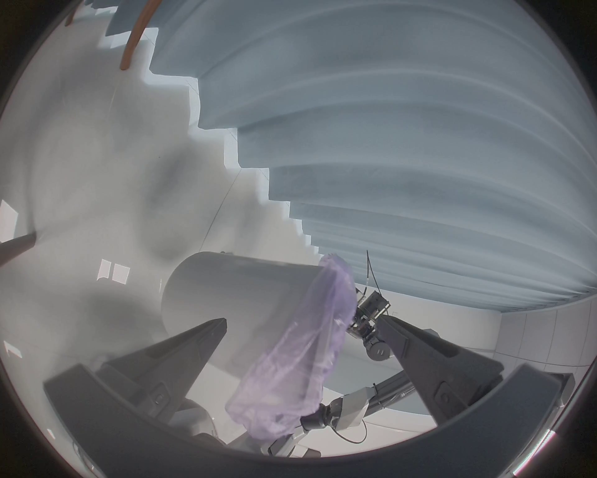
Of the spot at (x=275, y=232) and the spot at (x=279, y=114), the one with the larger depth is the spot at (x=275, y=232).
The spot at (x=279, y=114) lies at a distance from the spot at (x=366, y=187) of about 32.9 cm.
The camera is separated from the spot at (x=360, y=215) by 65.8 cm.
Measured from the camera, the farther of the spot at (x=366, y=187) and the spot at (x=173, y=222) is the spot at (x=366, y=187).
